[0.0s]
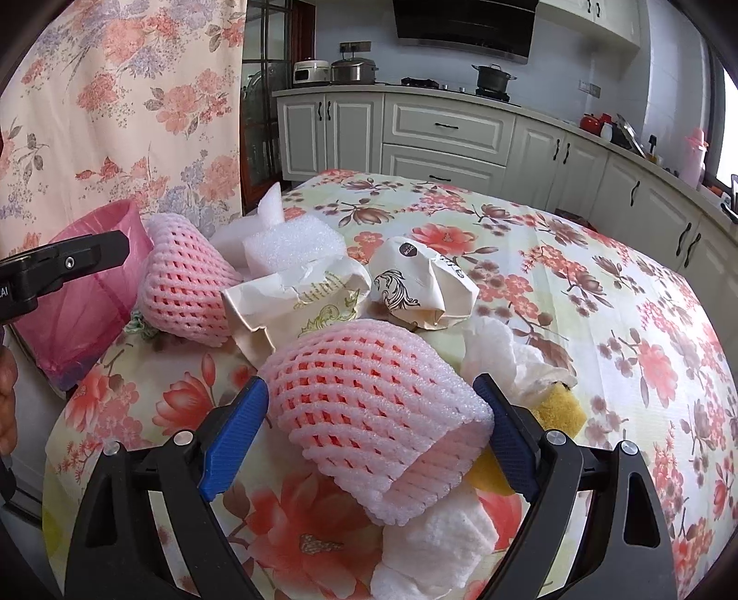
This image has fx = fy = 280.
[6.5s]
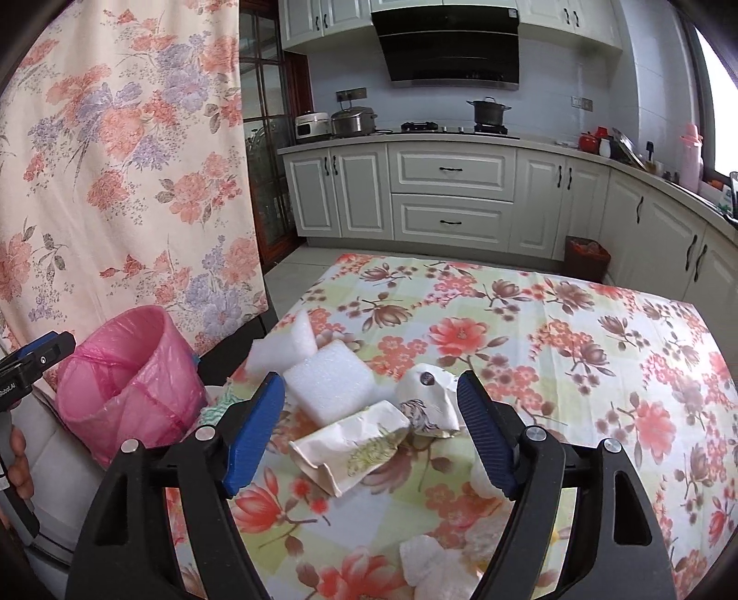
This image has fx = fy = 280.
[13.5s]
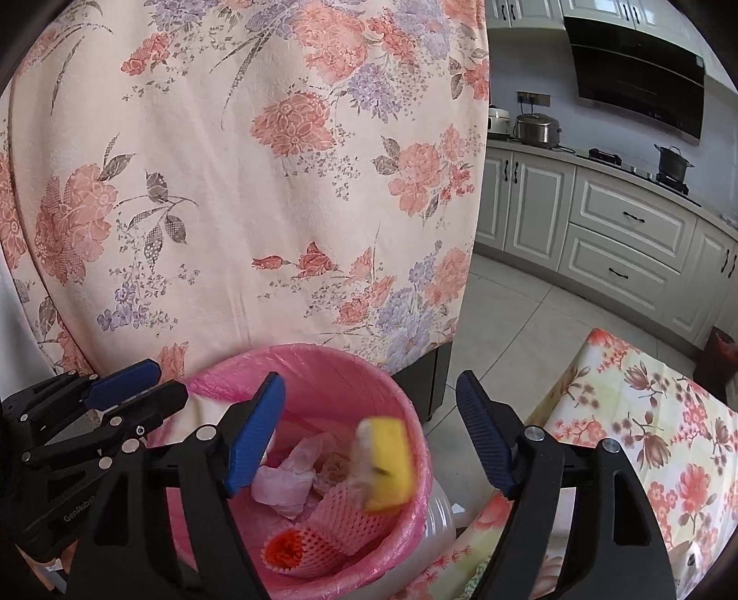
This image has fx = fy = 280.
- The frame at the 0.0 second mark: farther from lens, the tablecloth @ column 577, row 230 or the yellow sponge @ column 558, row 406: The tablecloth.
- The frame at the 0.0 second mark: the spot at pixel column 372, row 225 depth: 33.3 cm.
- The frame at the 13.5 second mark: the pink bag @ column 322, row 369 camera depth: 28.2 cm.
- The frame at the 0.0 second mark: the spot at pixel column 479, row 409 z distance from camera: 8.9 cm.
